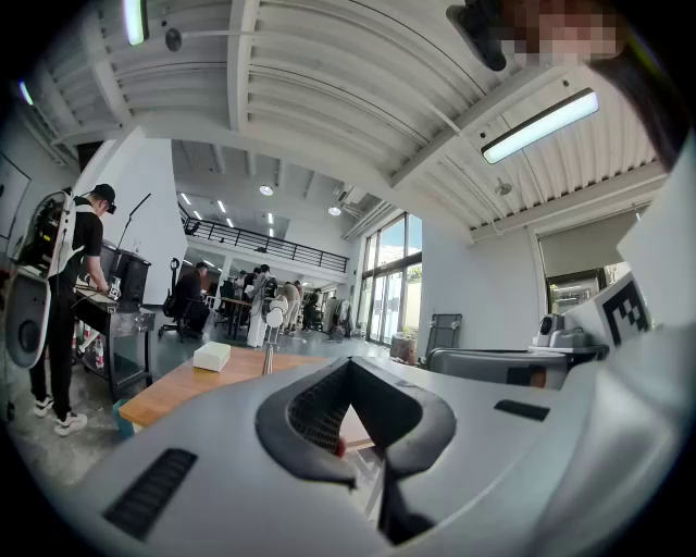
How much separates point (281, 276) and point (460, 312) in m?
5.90

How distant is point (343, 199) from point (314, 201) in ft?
7.22

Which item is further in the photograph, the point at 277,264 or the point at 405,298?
the point at 277,264

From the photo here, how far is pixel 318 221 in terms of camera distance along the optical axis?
22.562 feet

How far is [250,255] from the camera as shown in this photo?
17.904 feet

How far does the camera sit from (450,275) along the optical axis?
9.252 feet

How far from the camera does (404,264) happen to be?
14.884 ft

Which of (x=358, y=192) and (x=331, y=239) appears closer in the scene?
(x=358, y=192)

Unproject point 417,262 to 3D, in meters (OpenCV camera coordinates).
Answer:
(1.826, -0.394, 4.112)

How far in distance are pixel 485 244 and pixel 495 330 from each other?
1.41 m

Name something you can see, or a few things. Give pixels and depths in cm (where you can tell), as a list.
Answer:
- lamp (270, 339)
- white box (212, 356): 60.2 cm

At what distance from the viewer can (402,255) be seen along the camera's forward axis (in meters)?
4.68

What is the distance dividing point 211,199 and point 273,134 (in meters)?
6.20

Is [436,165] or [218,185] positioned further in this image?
[218,185]

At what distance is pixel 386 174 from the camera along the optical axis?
1732 mm

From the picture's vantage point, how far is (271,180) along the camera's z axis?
5.73 meters

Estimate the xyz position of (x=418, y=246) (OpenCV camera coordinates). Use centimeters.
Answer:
(192.2, -85.4, 422.9)

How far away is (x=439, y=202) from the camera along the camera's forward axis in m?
2.05
